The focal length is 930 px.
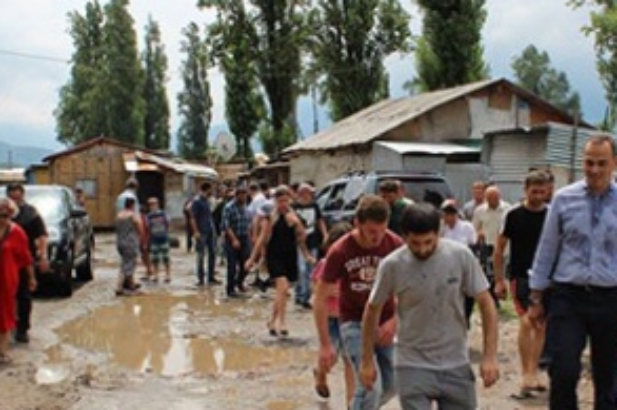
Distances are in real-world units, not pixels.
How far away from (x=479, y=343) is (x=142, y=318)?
197 inches

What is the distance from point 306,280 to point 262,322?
1.41 m

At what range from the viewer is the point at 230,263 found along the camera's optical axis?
15601 millimetres

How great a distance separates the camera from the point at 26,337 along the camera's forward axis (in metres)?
10.9

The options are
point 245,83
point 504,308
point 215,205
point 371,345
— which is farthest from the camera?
point 245,83

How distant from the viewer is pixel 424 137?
2884 cm

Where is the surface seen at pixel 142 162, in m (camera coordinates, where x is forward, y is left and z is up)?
(37.76, 6.65, 1.68)

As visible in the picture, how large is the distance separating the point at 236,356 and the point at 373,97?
30254 mm

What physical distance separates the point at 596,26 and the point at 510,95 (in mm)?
25970

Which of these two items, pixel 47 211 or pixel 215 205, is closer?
pixel 47 211

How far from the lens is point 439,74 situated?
3537cm

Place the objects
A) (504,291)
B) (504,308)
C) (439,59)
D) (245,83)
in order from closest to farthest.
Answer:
(504,291) < (504,308) < (439,59) < (245,83)

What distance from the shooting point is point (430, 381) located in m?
4.78

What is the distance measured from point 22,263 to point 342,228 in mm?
4236

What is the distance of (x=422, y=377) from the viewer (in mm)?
4786

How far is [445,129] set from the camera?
96.2 ft

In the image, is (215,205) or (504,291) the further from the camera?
(215,205)

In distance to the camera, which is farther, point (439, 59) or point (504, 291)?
point (439, 59)

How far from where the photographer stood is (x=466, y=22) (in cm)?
3514

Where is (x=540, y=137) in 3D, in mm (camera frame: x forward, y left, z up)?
(18416, -4643, 1352)

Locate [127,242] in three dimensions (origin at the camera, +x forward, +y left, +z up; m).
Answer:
(15.90, 3.05, -0.64)

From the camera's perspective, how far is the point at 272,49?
4312 centimetres

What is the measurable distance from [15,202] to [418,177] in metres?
7.55
